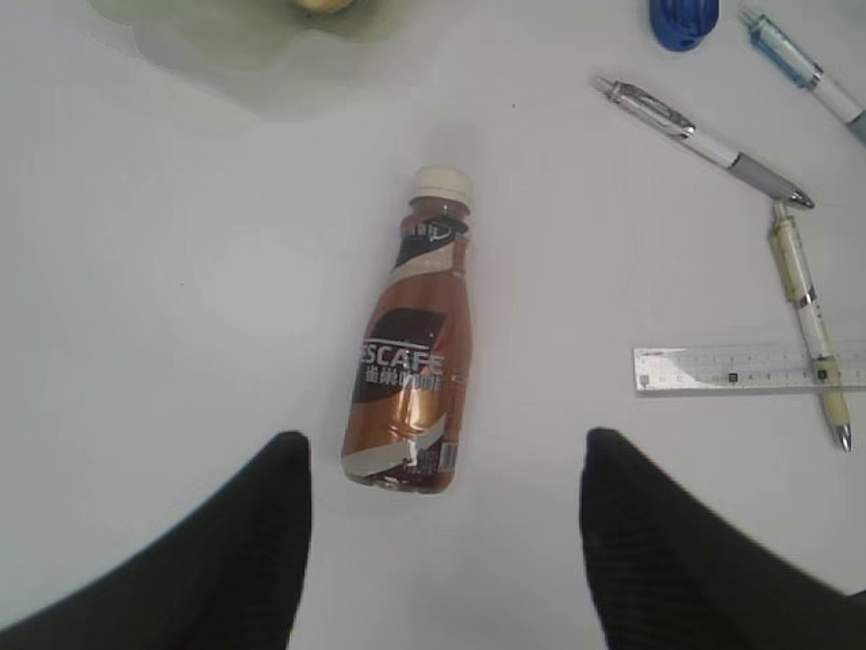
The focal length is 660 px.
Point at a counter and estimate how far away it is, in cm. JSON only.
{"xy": [163, 310], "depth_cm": 36.6}
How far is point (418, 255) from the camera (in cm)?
33.5
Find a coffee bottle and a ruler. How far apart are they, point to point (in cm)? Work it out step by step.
Coffee bottle: at (412, 358), depth ≈ 31.6 cm
Ruler: at (730, 367), depth ≈ 38.4 cm
Gap in the image plane ≈ 18.0 cm
Depth gap = 38.4 - 31.6 = 6.8 cm
Distance = √(gap in the image plane² + depth gap²) = √(18.0² + 6.8²) = 19.2 cm
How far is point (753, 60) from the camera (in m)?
0.41
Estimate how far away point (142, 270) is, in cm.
36.8
